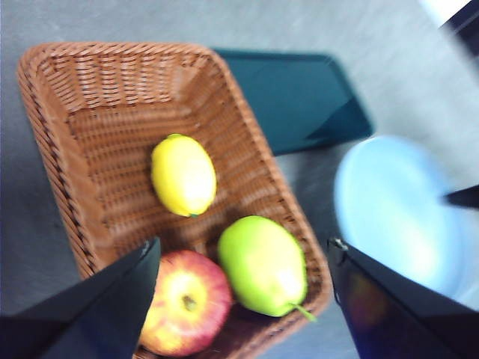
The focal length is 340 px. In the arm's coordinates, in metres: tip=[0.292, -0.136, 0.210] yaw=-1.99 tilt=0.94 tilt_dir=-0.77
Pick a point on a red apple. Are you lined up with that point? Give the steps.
Red apple: pixel (187, 303)
Going straight down, the gripper lands at: (149, 314)
Error right in the image ≈ 0.013 m
Error up in the image ≈ -0.001 m
Image right, in the arm's axes = (cos(yaw), sin(yaw)) = (cos(-1.99), sin(-1.99)) = (-0.407, -0.913)
Image up, in the arm's axes = (-sin(yaw), cos(yaw)) = (0.913, -0.407)
Move = error right × image right + error up × image up = 0.013 × (-0.407, -0.913) + (-0.001) × (0.913, -0.407) = (-0.006, -0.011) m
New position = tip + move = (0.292, -0.136) + (-0.006, -0.011) = (0.286, -0.147) m
Length of the move = √((-0.006)² + (-0.011)²) = 0.013 m
Lined up (within 0.02 m)? 0.013 < 0.02, so yes
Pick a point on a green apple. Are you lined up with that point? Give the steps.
Green apple: pixel (263, 263)
Going straight down, the gripper lands at: (149, 314)
Error right in the image ≈ 0.072 m
Error up in the image ≈ 0.032 m
Image right, in the arm's axes = (cos(yaw), sin(yaw)) = (cos(-1.99), sin(-1.99)) = (-0.407, -0.913)
Image up, in the arm's axes = (-sin(yaw), cos(yaw)) = (0.913, -0.407)
Move = error right × image right + error up × image up = 0.072 × (-0.407, -0.913) + 0.032 × (0.913, -0.407) = (0.000, -0.079) m
New position = tip + move = (0.292, -0.136) + (0.000, -0.079) = (0.292, -0.215) m
Length of the move = √(0.000² + (-0.079)²) = 0.079 m
Lined up (within 0.02 m)? 0.079 ≥ 0.02, so no
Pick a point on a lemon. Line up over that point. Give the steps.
Lemon: pixel (183, 176)
Going straight down, the gripper lands at: (149, 314)
Error right in the image ≈ 0.004 m
Error up in the image ≈ 0.105 m
Image right, in the arm's axes = (cos(yaw), sin(yaw)) = (cos(-1.99), sin(-1.99)) = (-0.407, -0.913)
Image up, in the arm's axes = (-sin(yaw), cos(yaw)) = (0.913, -0.407)
Move = error right × image right + error up × image up = 0.004 × (-0.407, -0.913) + 0.105 × (0.913, -0.407) = (0.094, -0.046) m
New position = tip + move = (0.292, -0.136) + (0.094, -0.046) = (0.386, -0.182) m
Length of the move = √(0.094² + (-0.046)²) = 0.105 m
Already lined up (within 0.02 m)? 0.105 ≥ 0.02, so no
